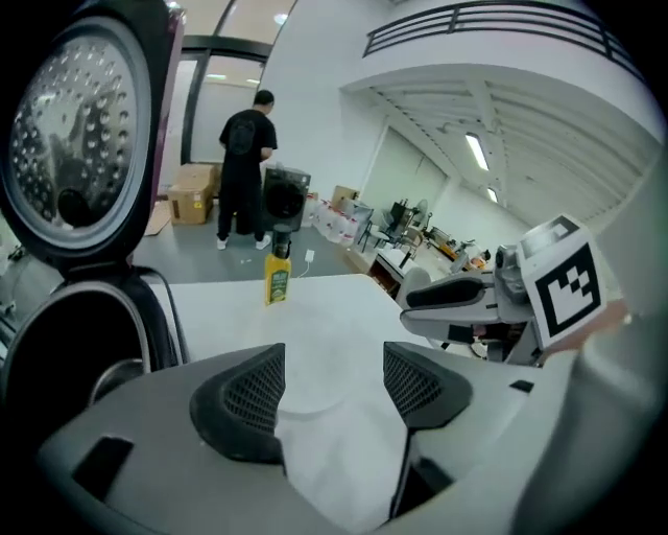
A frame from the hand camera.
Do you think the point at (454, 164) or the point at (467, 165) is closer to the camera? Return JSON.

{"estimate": "point at (467, 165)"}

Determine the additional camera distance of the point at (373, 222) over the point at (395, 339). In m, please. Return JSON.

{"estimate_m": 2.89}

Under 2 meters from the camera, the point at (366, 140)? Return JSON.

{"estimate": false}

